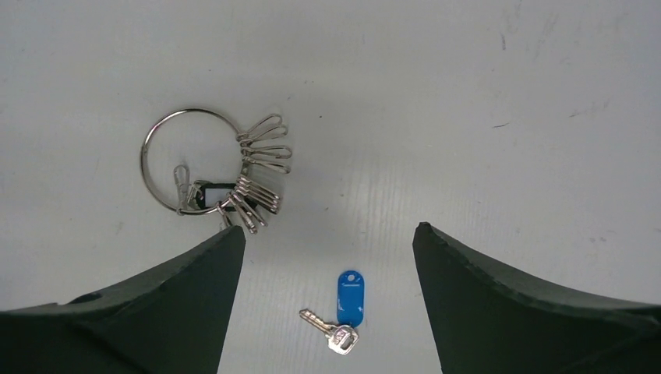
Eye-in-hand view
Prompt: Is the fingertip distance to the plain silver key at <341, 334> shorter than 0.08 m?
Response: no

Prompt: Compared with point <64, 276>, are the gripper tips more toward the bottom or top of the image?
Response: top

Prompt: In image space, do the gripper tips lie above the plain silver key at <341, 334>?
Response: yes

